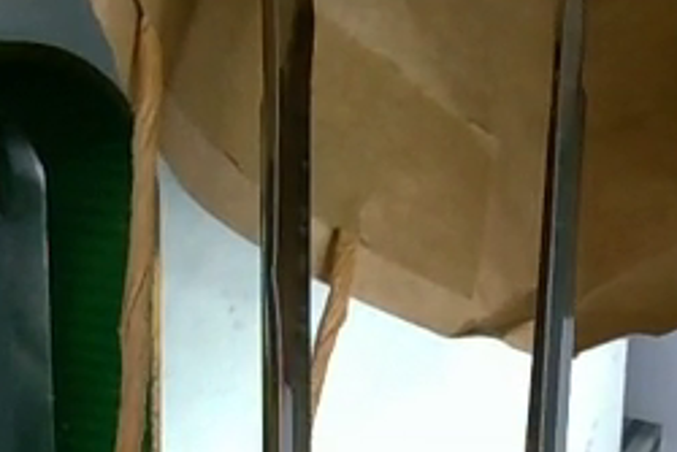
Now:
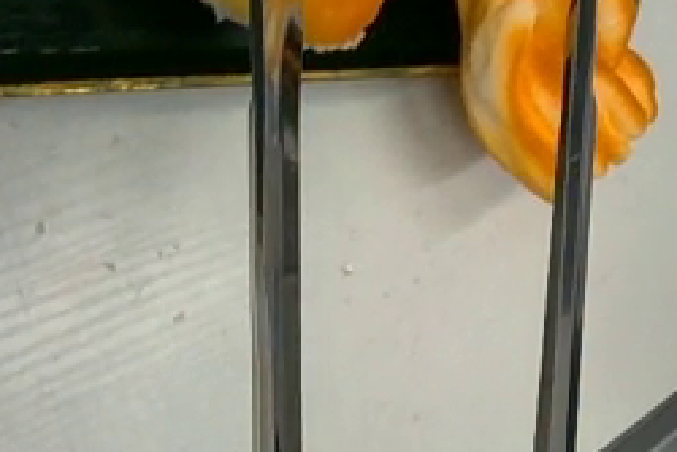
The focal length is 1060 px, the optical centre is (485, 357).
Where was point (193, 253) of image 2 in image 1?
out of view
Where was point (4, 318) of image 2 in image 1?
out of view
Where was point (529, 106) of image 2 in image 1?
out of view
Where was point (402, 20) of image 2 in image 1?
out of view
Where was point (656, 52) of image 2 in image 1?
out of view
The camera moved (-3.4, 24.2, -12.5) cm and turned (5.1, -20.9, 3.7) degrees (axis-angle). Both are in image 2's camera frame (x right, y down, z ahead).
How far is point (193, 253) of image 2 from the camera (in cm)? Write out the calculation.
In image 1: out of view, so can't triangulate
Depth by eye ≈ 28.9 cm
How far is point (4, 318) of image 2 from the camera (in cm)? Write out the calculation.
In image 1: out of view, so can't triangulate
Depth by eye ≈ 25.6 cm
